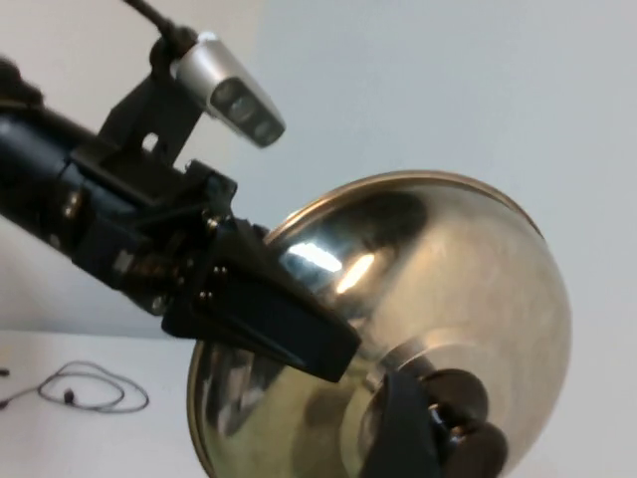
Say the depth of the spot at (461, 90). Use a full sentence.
The camera sees the spot at (461, 90) at a depth of 27 in.

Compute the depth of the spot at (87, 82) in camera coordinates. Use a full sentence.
Measured from the camera, the spot at (87, 82) is 36 in away.

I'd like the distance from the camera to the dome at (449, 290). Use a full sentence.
The range from the camera to the dome at (449, 290) is 11 in.

